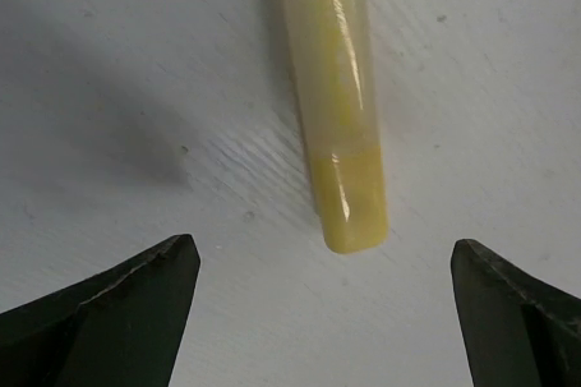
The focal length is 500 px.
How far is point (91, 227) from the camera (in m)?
0.163
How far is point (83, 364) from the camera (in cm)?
8.6
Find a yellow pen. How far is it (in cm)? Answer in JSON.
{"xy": [331, 72], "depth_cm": 14.2}
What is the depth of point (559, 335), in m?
0.077
